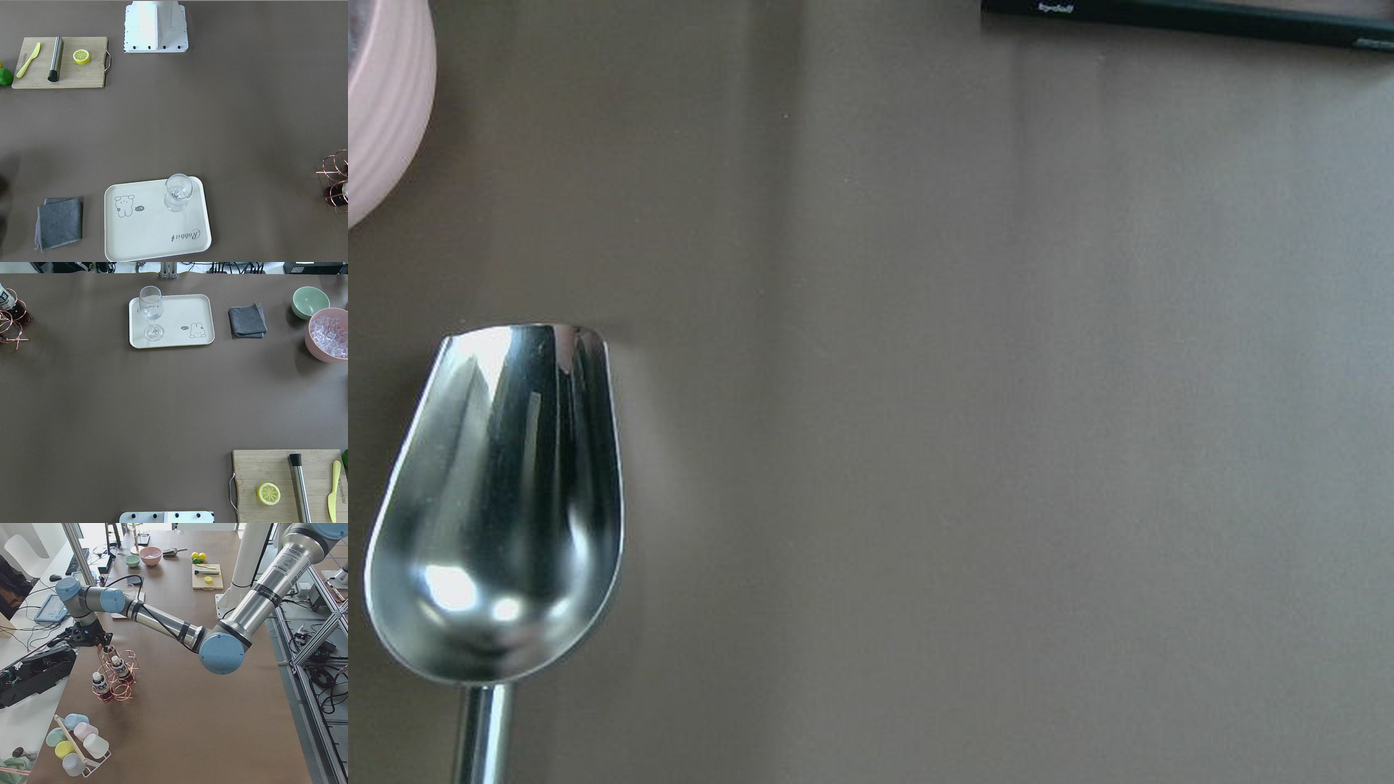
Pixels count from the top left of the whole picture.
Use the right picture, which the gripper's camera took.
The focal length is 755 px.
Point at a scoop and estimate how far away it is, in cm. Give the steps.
Pixel: (495, 508)
Edge pixels: (380, 511), (616, 586)
Span in the image = √((616 - 380)² + (586 - 511)²) = 248 px
Physical span ≈ 9.5 cm
Depth = focal length · physical span / span in the image = 755 · 9.5 / 248 = 28.9 cm
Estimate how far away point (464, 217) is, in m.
0.340
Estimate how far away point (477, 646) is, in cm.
28.6
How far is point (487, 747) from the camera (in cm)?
27.4
